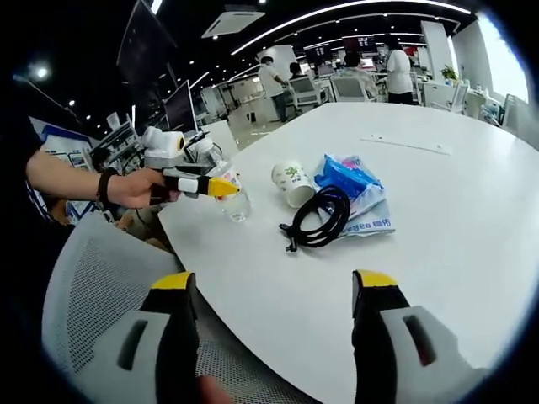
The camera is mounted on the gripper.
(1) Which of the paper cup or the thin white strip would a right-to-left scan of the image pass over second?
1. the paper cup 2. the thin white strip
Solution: 1
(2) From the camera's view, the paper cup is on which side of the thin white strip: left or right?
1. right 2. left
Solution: 2
